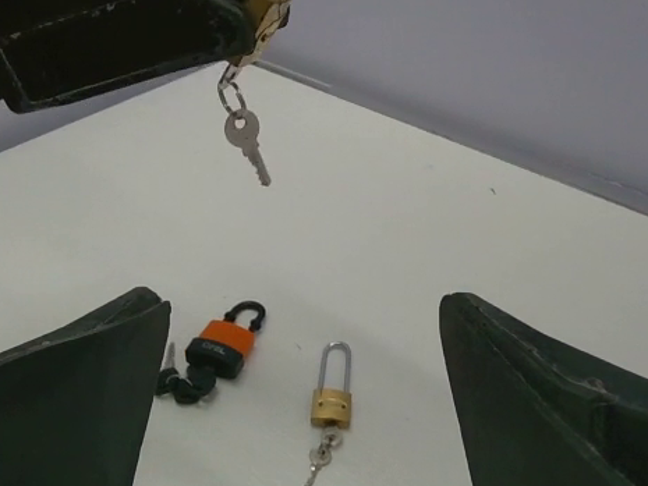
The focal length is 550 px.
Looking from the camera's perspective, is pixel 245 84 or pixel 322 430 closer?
pixel 322 430

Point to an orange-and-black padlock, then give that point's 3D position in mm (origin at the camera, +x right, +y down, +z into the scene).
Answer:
[220, 340], at (-84, 79, 443)

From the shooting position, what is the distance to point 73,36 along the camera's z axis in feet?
0.581

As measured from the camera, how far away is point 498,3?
2.078ft

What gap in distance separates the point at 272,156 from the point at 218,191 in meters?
0.095

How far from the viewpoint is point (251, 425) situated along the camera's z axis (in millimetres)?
409

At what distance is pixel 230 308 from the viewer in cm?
49.6

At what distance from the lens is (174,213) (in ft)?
1.969

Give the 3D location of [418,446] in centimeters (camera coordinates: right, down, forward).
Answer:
(6.9, 14.8, 40.0)

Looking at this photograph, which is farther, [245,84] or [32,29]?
[245,84]

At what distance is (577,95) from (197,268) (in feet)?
1.540

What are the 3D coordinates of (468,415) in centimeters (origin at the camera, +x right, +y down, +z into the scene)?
(3.3, 4.0, 12.6)

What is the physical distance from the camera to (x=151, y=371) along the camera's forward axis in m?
0.138

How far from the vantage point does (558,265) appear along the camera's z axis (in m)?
0.548

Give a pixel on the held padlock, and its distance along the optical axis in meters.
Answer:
(268,3), 0.169 meters

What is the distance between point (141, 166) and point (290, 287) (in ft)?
0.925

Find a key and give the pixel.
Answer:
(244, 137)

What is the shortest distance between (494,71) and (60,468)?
69.1 centimetres

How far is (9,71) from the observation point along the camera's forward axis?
172mm

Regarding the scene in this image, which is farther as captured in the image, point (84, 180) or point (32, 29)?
point (84, 180)
